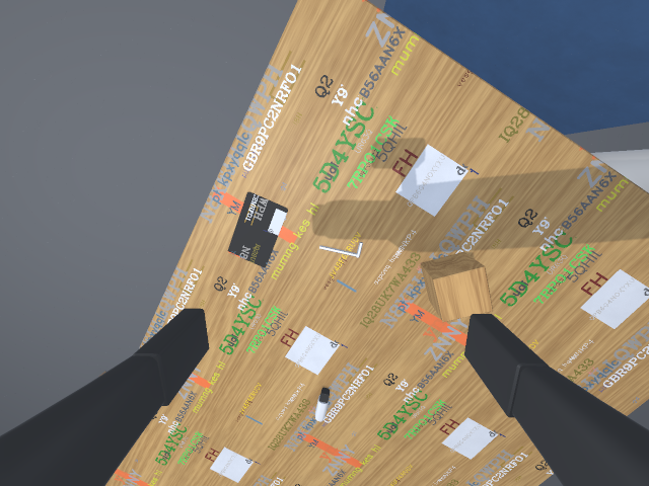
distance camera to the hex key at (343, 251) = 33.2cm.
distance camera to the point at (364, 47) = 27.5cm.
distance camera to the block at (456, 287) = 28.2cm.
